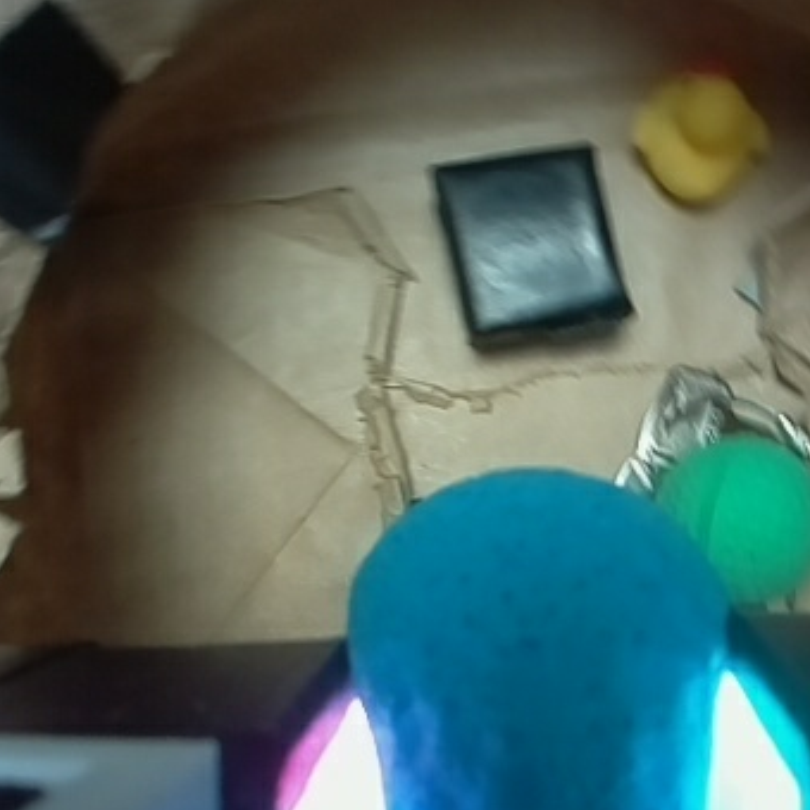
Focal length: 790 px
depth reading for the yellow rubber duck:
8.7 inches
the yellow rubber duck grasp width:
1.4 inches
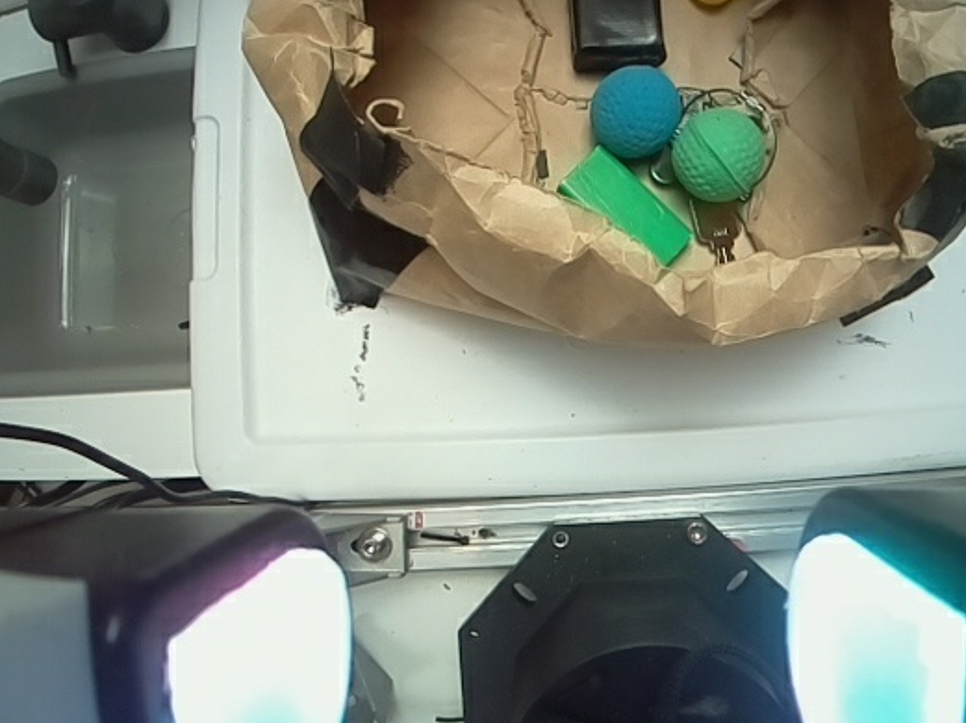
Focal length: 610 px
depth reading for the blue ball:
10.8 inches
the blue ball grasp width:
1.6 inches
